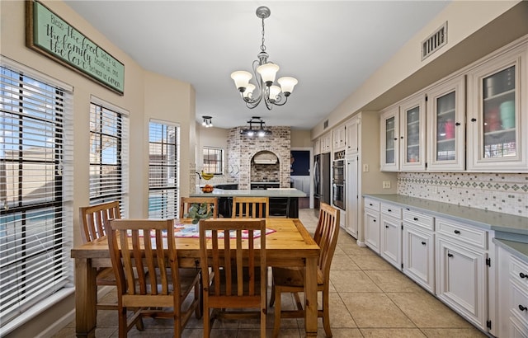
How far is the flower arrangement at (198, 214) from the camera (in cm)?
203.3
